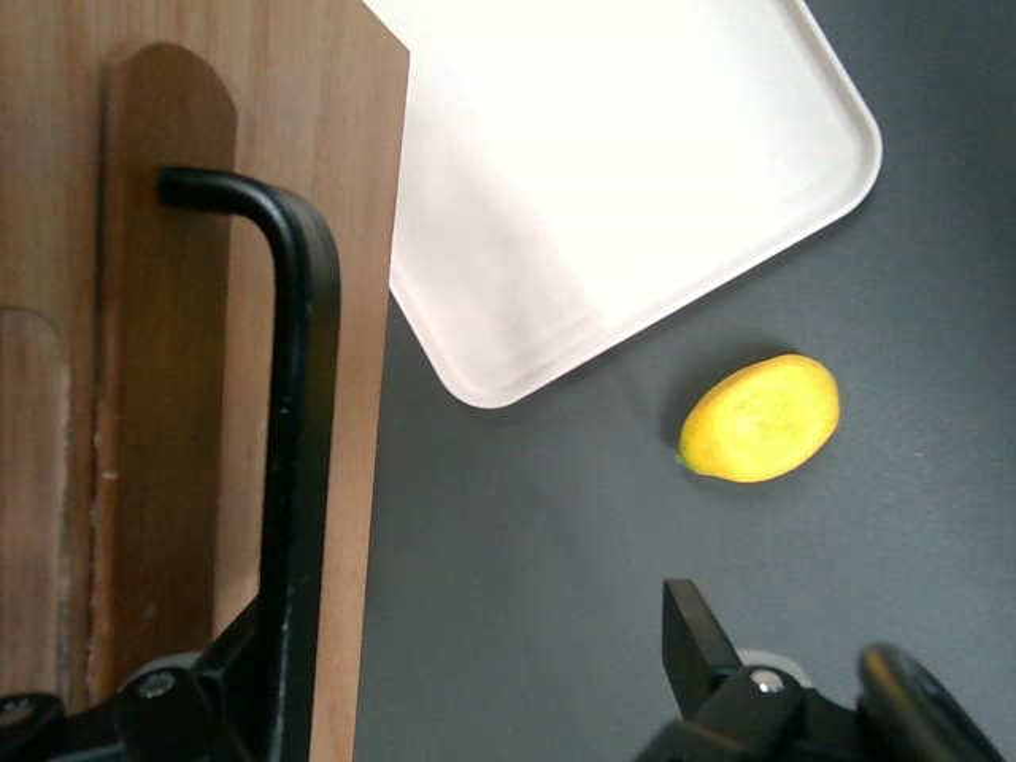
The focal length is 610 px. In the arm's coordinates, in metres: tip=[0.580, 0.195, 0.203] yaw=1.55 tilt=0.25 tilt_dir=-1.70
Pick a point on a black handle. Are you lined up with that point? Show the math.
Black handle: at (302, 397)
Spot straight below the gripper: (590, 431)
Offset right in the image: about -0.016 m
Offset up in the image: about 0.056 m
Image right, in the arm's axes = (cos(yaw), sin(yaw)) = (cos(1.55), sin(1.55)) = (0.021, 1.000)
Image up, in the arm's axes = (-sin(yaw), cos(yaw)) = (-1.000, 0.021)
Move = offset right * image right + offset up * image up = -0.016 * (0.021, 1.000) + 0.056 * (-1.000, 0.021) = (-0.056, -0.015) m
New position = tip + move = (0.580, 0.195) + (-0.056, -0.015) = (0.524, 0.180) m
Length of the move = sqrt((-0.056)^2 + (-0.015)^2) = 0.058 m
Lined up (within 0.02 m)? 0.058 >= 0.02, so no
